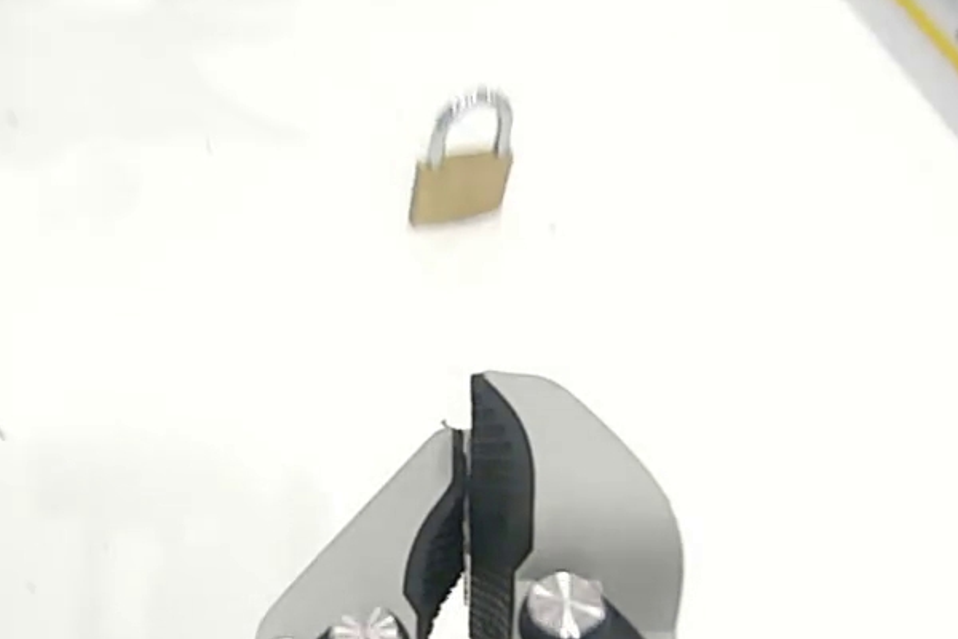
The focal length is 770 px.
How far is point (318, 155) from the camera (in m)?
0.365
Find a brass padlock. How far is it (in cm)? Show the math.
Pixel: (467, 182)
Edge pixels: (427, 153), (509, 165)
Size in pixels = √((509 - 427)² + (165 - 153)²) = 83 px
Actual size ≈ 3.7 cm
Depth = focal length × actual size / size in pixels = 770 × 3.7 / 83 = 34.3 cm
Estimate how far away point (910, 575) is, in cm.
28.4
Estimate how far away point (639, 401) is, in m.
0.310
